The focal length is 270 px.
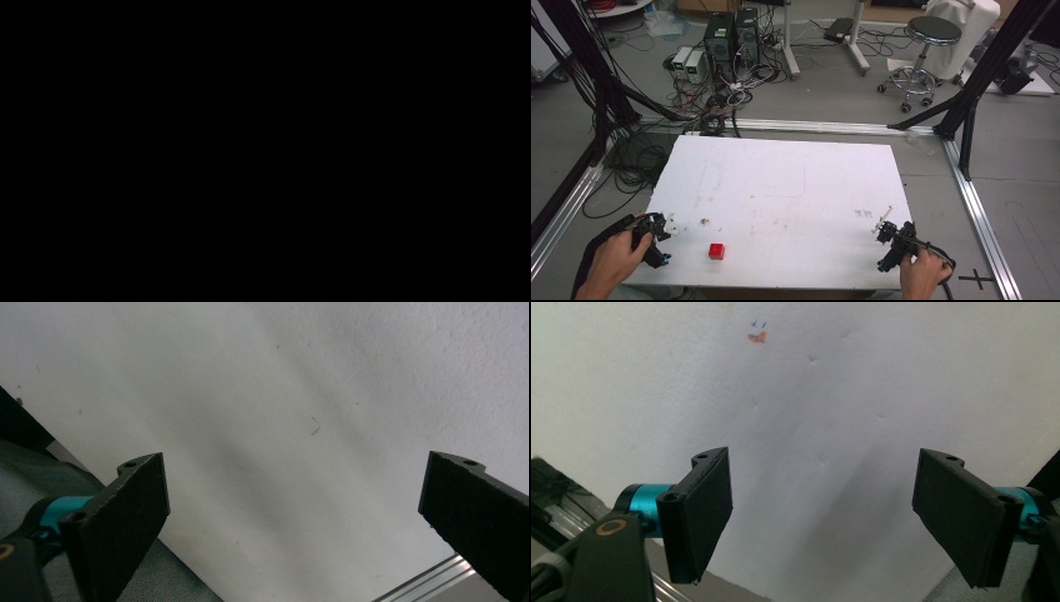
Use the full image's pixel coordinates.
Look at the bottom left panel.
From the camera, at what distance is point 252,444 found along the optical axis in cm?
12.8

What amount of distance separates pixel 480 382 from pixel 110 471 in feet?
0.59

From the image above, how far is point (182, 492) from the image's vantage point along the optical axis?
13.3cm

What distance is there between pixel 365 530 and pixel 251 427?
8.0cm

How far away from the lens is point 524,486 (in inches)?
5.47

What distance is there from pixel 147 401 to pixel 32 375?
50 mm

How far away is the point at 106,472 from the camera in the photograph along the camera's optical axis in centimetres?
12.9

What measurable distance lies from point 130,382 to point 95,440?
0.105 feet

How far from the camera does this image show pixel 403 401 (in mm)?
126

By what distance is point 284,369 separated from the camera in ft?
0.40

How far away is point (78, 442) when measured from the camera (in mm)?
125

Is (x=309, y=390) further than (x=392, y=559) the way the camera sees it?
No

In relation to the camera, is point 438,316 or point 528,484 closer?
point 438,316

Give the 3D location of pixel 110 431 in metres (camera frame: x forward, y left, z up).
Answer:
(0.124, 0.071, 0.009)

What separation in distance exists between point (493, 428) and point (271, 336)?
0.12 metres

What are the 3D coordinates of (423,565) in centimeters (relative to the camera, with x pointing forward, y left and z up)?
(14.9, -8.8, -6.3)

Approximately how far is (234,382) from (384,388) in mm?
69

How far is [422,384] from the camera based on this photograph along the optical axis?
124 millimetres

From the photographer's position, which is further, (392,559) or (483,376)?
(392,559)

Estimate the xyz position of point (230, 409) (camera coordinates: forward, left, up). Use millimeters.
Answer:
(124, 15, 19)

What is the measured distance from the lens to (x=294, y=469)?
0.434ft
